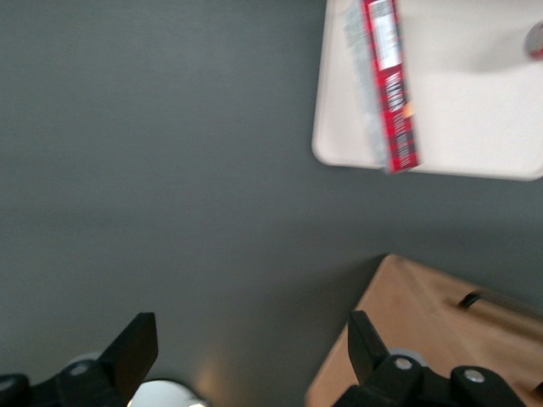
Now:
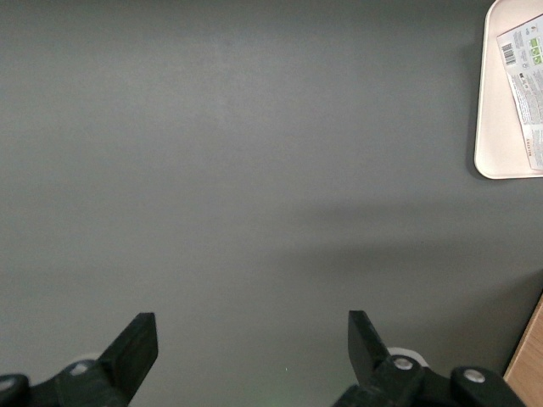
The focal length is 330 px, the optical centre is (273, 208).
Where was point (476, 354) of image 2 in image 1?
[314, 327]
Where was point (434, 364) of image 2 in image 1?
[277, 333]
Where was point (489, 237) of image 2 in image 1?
[329, 222]
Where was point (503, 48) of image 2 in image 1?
[344, 30]
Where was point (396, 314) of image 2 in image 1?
[241, 285]
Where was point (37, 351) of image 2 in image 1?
out of view
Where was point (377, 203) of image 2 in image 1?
[221, 178]
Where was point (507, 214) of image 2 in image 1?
[347, 201]
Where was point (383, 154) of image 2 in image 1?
[225, 128]
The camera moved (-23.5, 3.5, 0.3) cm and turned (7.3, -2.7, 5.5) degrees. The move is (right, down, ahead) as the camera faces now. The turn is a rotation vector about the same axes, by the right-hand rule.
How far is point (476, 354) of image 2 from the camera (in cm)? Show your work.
Match in image 1: (314, 327)
Lens distortion: small
Without the rotation = (314, 327) rotated by (-7.3, 2.7, -5.5) degrees = (347, 373)
Parallax in x = 347 - 476 = -129 px
Pixels from centre = 347 - 273 = 74 px
Depth = (focal length · move right - pixels from centre · move ahead) / parallax = (330 · (-23.5) - 74 · 0.3) / (-129) = (-7755 - 22.2) / (-129) = -7777.2 / (-129) = 60.3 cm
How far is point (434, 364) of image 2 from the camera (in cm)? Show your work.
Match in image 1: (277, 333)
Lens distortion: small
Without the rotation = (277, 333) rotated by (-7.3, 2.7, -5.5) degrees = (308, 382)
Parallax in x = 308 - 434 = -126 px
Pixels from centre = 308 - 273 = 35 px
Depth = (focal length · move right - pixels from centre · move ahead) / parallax = (330 · (-23.5) - 35 · 0.3) / (-126) = (-7755 - 10.5) / (-126) = -7765.5 / (-126) = 61.6 cm
